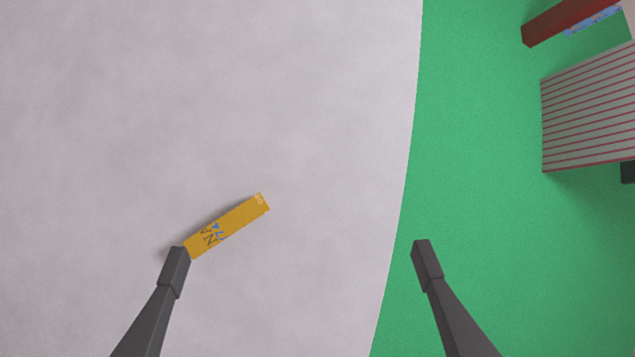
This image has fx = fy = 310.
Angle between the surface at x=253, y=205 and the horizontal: 0 degrees
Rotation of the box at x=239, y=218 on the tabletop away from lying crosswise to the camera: 34 degrees
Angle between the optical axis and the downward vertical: 15 degrees
